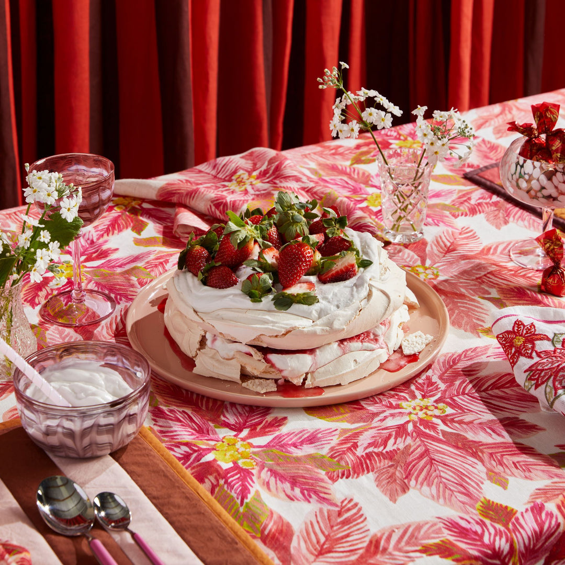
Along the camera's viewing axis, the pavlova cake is 94.6 cm out.
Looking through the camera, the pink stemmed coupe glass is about 102.1 cm away.
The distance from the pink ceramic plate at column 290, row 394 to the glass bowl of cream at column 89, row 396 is 18.0 cm.
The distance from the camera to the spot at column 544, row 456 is 89.2 cm.
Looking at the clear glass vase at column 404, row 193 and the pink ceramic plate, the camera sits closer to the pink ceramic plate.
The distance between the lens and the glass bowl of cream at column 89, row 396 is 87.4 cm.
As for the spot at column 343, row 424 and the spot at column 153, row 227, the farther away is the spot at column 153, row 227.
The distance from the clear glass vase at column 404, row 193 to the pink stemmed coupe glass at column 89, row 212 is 37.7 cm.
